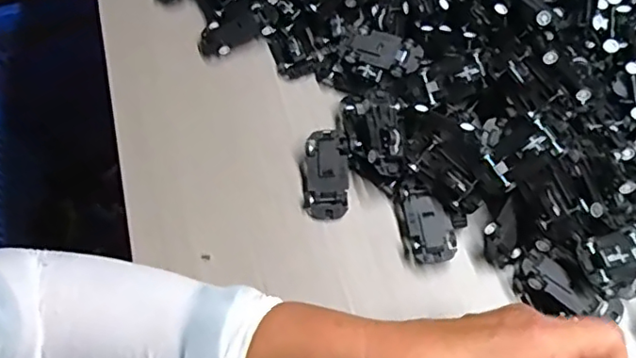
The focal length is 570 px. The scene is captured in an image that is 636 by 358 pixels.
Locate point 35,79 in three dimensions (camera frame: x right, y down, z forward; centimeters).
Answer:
(-55.0, -19.4, 114.0)

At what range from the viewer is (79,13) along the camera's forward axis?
40.22 inches

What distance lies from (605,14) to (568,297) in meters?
0.207

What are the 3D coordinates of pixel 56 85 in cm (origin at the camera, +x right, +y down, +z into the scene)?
(-51.6, -18.5, 115.3)

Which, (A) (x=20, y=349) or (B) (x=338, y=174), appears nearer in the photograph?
(A) (x=20, y=349)

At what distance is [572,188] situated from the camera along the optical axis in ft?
1.168

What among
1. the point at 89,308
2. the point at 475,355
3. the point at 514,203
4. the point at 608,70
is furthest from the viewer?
the point at 608,70

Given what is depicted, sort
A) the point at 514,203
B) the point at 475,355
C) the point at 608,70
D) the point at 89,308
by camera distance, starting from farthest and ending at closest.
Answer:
the point at 608,70 > the point at 514,203 > the point at 89,308 > the point at 475,355

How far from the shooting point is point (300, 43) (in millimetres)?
464

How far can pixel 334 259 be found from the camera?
15.65 inches

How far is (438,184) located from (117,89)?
0.951ft

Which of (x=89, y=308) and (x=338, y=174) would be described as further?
(x=338, y=174)

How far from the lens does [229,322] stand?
1.035ft

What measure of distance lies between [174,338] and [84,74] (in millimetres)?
952

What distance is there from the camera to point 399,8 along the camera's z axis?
44.7 centimetres

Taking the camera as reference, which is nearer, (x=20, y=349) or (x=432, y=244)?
(x=20, y=349)

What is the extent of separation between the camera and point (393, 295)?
385 mm

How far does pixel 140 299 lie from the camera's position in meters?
0.339

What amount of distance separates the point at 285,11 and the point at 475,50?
0.164 meters

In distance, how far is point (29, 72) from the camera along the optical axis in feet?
3.688

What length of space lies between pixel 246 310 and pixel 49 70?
970 millimetres

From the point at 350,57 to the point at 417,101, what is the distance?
68mm

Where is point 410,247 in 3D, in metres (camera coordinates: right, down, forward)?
(0.064, 0.047, 0.391)
